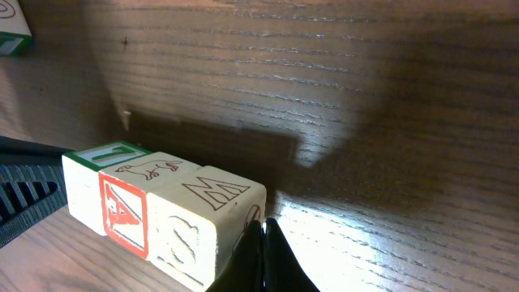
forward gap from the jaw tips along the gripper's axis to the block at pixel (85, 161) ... 24 millimeters
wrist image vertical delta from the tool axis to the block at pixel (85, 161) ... 19 millimeters up
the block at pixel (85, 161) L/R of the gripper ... Left
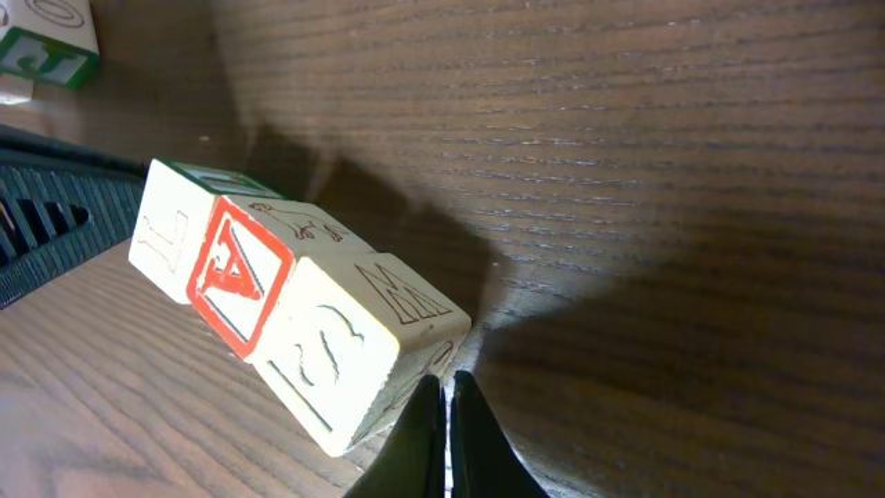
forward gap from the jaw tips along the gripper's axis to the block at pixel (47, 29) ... 124 millimeters
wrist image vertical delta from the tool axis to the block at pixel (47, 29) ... 76 millimeters up
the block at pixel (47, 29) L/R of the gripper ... Left
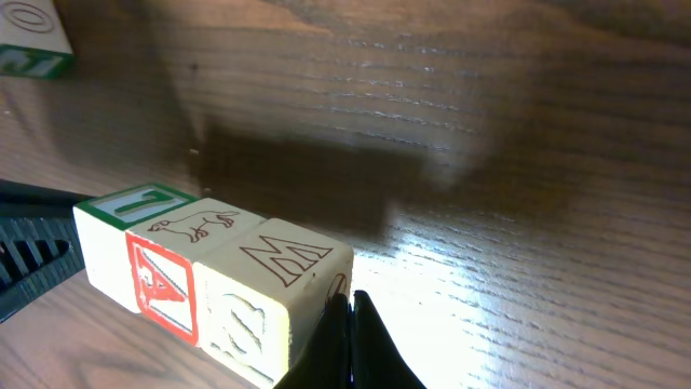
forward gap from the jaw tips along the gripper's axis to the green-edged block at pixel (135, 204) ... 31 millimeters
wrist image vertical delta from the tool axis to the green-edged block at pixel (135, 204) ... 20 millimeters up
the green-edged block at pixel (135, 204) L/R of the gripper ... Left
